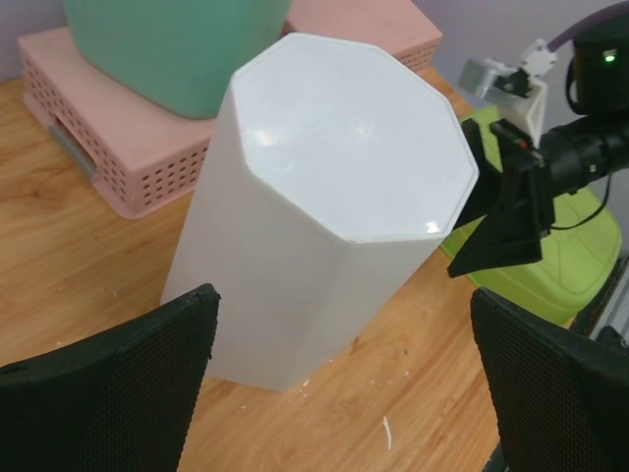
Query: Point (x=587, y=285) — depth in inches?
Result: 21.6 in
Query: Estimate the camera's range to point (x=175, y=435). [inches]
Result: 4.5 in
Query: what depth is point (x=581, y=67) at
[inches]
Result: 12.3 in
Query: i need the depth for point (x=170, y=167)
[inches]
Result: 18.2 in
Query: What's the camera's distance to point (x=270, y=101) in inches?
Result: 9.0 in
